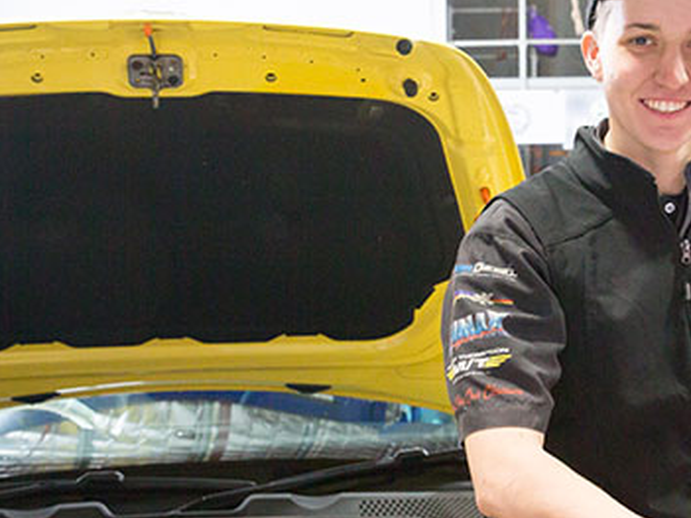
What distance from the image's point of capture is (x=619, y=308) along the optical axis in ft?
4.28

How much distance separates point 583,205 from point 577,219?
0.08 ft

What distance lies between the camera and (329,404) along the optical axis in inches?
97.5

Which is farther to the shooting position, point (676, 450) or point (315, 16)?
point (315, 16)

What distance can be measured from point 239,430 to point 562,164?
3.94 feet

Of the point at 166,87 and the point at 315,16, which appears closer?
the point at 166,87

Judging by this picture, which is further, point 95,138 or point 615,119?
point 95,138

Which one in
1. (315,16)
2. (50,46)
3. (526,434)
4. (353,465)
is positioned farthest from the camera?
(315,16)

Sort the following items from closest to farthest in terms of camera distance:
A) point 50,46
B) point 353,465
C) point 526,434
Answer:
point 526,434, point 50,46, point 353,465

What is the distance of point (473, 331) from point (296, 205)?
105cm

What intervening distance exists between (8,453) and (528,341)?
4.69 feet

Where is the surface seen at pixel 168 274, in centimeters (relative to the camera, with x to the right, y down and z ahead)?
(-35, 3, 235)

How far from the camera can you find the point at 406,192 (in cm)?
219

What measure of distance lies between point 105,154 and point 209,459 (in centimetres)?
63

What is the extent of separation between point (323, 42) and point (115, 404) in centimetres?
99

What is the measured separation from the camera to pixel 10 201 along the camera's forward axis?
7.39ft

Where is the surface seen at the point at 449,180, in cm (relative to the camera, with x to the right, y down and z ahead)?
(19, -15, 211)

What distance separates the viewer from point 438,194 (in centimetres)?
215

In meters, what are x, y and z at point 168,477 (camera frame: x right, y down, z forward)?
(-0.33, 0.42, 2.22)

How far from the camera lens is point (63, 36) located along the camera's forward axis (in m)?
1.85

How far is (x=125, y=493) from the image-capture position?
2180 millimetres

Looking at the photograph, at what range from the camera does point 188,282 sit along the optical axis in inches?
93.0

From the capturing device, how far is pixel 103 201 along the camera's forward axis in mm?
2264
